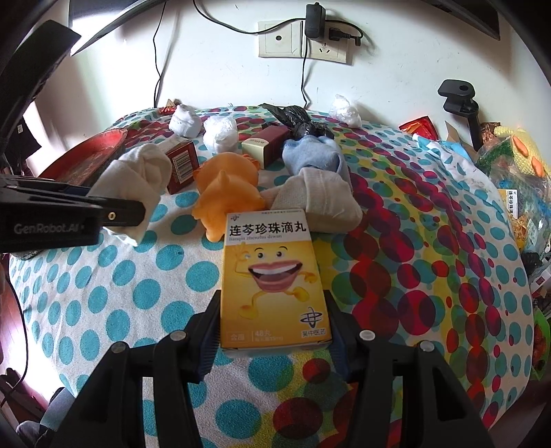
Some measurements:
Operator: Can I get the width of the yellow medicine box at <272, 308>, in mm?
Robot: Approximately 49 mm
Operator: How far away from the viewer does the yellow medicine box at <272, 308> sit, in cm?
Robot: Approximately 9.4 cm
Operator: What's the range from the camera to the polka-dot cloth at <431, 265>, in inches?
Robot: Approximately 5.5 in
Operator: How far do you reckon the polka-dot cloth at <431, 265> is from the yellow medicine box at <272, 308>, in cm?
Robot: Approximately 14.0 cm
